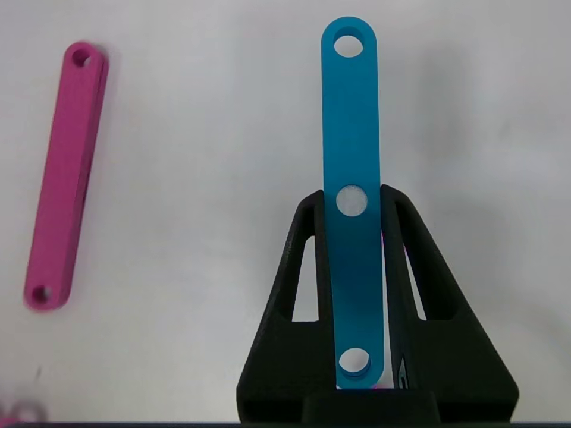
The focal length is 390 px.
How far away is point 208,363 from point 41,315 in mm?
84

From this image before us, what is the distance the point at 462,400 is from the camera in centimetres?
6.4

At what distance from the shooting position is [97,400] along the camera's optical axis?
0.187m

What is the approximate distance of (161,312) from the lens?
0.610 ft

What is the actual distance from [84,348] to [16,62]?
0.476 ft

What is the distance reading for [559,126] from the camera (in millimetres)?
166

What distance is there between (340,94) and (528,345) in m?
0.136

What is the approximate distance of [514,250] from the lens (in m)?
0.165

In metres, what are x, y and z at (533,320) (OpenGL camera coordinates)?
(0.110, -0.047, -0.161)

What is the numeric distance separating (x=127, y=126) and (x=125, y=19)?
0.054m

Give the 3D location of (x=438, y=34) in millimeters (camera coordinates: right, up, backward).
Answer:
(73, 85, -177)

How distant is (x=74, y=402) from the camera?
7.43 inches

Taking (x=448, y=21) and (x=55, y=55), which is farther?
(x=55, y=55)

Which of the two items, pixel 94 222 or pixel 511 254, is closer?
pixel 511 254

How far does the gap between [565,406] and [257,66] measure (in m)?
0.208

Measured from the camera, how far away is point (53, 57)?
20.4 cm

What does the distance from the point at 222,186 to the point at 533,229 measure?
144 millimetres

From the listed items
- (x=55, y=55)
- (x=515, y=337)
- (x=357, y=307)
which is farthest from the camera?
(x=55, y=55)

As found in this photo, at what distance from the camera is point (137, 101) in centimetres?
19.6

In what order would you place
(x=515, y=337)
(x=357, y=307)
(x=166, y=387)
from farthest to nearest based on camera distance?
(x=166, y=387) > (x=515, y=337) > (x=357, y=307)

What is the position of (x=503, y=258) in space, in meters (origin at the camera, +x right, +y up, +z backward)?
(0.098, -0.020, -0.165)

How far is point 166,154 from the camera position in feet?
0.630
